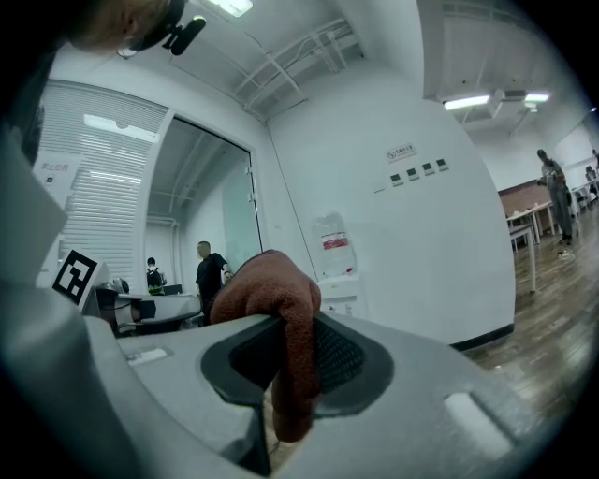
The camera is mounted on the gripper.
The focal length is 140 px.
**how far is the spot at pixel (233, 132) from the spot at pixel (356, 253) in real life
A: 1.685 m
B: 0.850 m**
A: 1.685 m

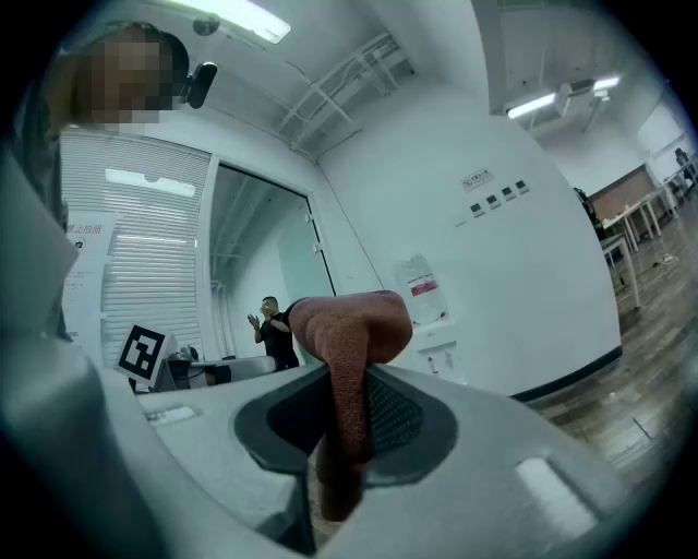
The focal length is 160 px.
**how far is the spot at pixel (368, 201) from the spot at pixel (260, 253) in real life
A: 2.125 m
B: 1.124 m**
A: 2.125 m

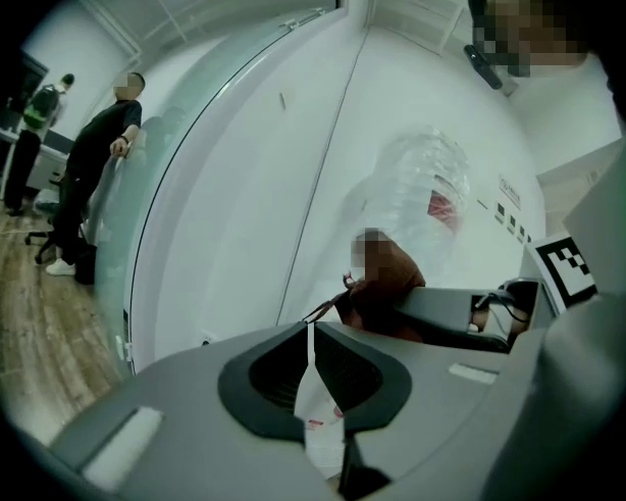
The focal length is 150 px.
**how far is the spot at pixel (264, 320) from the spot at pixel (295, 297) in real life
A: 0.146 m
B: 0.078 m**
A: 0.146 m

